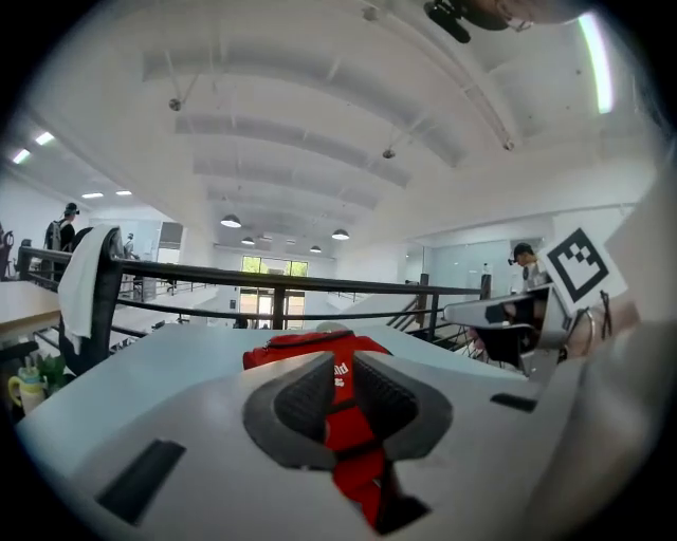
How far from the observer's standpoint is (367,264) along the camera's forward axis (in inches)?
217.04

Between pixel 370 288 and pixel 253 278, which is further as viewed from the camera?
pixel 370 288

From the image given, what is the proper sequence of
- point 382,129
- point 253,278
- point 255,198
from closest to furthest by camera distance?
1. point 253,278
2. point 382,129
3. point 255,198

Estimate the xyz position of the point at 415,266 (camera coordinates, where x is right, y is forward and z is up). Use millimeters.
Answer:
(2653, 5391, 123)

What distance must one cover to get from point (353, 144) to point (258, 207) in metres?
3.745

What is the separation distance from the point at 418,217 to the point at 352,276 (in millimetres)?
3541

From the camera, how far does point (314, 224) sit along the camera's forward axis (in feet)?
20.568

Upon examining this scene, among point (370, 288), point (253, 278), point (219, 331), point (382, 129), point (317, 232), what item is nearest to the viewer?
point (219, 331)

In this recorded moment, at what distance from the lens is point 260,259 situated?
639.6 centimetres

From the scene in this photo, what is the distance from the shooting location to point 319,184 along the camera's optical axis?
417.3 centimetres

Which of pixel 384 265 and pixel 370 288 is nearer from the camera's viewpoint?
pixel 370 288

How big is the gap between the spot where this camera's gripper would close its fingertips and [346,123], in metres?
3.316

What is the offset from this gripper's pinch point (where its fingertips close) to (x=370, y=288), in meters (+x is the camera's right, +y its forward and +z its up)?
(0.186, 0.912, -0.069)

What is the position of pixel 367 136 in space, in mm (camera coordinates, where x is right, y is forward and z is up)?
(497, 2441, 2498)

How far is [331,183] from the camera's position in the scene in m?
4.163

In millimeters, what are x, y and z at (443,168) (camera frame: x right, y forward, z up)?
(2210, 2733, 2195)

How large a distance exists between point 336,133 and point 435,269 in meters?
4.801

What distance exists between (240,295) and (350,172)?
6938 millimetres

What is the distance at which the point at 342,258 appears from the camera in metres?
7.029

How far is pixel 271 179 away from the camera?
12.234 ft

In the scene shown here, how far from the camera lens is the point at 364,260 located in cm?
568.2

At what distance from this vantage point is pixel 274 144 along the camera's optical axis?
8.729ft

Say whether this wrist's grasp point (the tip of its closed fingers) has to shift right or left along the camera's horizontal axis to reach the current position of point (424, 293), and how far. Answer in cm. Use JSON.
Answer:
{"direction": "right", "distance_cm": 72.1}

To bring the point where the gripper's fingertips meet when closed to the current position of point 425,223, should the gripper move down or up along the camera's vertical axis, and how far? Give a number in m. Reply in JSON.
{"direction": "up", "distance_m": 1.103}

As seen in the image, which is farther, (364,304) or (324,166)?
(324,166)

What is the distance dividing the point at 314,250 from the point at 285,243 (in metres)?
1.288

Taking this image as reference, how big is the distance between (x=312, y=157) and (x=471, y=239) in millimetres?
4555
